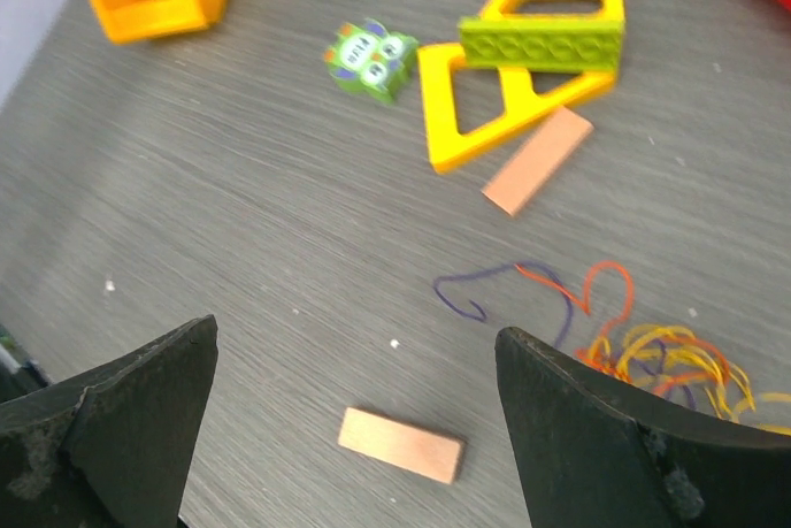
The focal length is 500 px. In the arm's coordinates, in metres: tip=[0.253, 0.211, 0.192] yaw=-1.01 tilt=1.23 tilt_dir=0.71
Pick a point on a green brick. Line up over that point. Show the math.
Green brick: at (552, 45)
Spot straight below the gripper: (469, 389)
Gap right in the image ≈ 0.072 m
Gap up in the image ≈ 0.199 m
Image right, in the arm's axes = (cos(yaw), sin(yaw)) = (cos(-1.01), sin(-1.01)) = (0.532, -0.847)
Image up, in the arm's axes = (-sin(yaw), cos(yaw)) = (0.847, 0.532)
Move = gap right · image right + gap up · image up = 0.072 · (0.532, -0.847) + 0.199 · (0.847, 0.532) = (0.207, 0.045) m
New position = tip + move = (0.253, 0.211) + (0.207, 0.045) = (0.460, 0.256) m
Distance to move = √(0.207² + 0.045²) = 0.212 m
Lined up to begin with (within 0.02 m)? 0.212 ≥ 0.02, so no
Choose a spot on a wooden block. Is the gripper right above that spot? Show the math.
Wooden block: at (402, 445)
Spot straight below the gripper: (469, 389)
Gap right in the image ≈ -0.040 m
Gap up in the image ≈ -0.032 m
Image right, in the arm's axes = (cos(yaw), sin(yaw)) = (cos(-1.01), sin(-1.01)) = (0.532, -0.847)
Image up, in the arm's axes = (-sin(yaw), cos(yaw)) = (0.847, 0.532)
Move = gap right · image right + gap up · image up = -0.040 · (0.532, -0.847) + (-0.032) · (0.847, 0.532) = (-0.048, 0.017) m
New position = tip + move = (0.253, 0.211) + (-0.048, 0.017) = (0.205, 0.228) m
Distance to move = √((-0.048)² + 0.017²) = 0.051 m
Lined up (within 0.02 m)? 0.051 ≥ 0.02, so no
